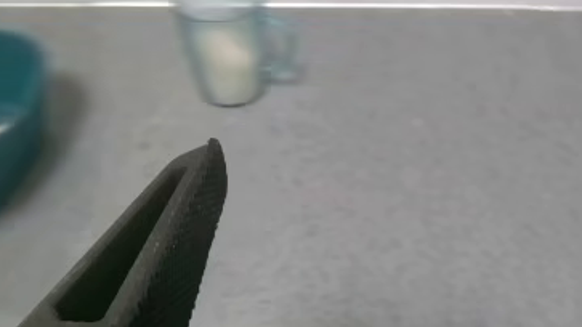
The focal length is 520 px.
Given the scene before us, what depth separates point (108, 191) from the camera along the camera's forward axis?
506 millimetres

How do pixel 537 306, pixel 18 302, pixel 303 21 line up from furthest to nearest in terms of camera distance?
pixel 303 21, pixel 18 302, pixel 537 306

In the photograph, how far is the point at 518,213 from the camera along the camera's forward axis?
460mm

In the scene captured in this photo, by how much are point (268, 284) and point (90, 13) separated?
0.464 meters

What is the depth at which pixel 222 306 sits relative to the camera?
417mm

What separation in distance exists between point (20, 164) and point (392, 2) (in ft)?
1.578

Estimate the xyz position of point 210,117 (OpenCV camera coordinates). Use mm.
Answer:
(-81, -47, 568)

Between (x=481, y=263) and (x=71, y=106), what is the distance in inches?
17.55

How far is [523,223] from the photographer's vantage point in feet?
1.486

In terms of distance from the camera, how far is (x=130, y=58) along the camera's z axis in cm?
64.2

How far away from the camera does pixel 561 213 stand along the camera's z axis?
1.500ft

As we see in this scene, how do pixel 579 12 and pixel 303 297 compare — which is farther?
pixel 579 12

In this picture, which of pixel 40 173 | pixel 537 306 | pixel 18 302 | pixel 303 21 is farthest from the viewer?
pixel 303 21

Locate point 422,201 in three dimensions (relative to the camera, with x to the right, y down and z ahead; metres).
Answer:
(0.124, 0.035, 0.478)

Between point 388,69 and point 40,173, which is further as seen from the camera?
point 388,69

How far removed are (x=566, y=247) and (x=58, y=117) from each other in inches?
20.31

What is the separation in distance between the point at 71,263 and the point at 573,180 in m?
0.466

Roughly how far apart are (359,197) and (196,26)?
21.6 centimetres

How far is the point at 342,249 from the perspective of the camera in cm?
44.7

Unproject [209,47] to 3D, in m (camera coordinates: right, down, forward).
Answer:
(-0.074, -0.109, 0.514)

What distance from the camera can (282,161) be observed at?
0.522 metres

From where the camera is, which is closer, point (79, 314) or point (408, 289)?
point (79, 314)

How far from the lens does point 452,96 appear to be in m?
0.577
